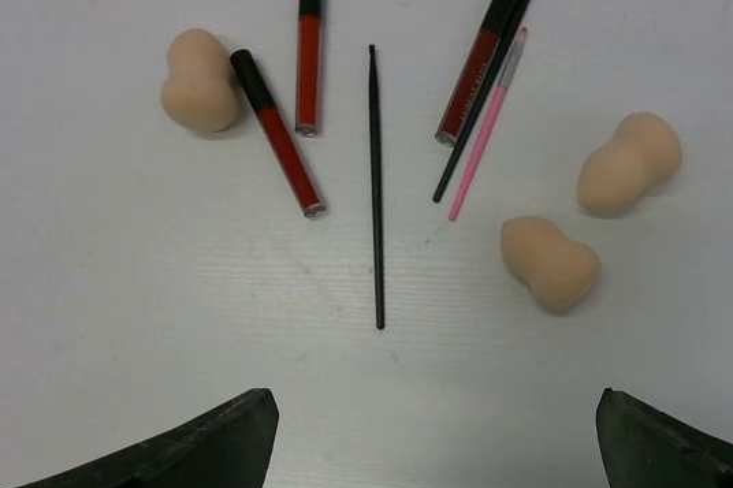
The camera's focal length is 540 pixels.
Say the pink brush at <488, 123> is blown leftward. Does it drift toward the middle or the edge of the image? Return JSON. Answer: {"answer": "the middle"}
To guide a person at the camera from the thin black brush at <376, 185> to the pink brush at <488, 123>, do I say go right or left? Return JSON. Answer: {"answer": "right"}
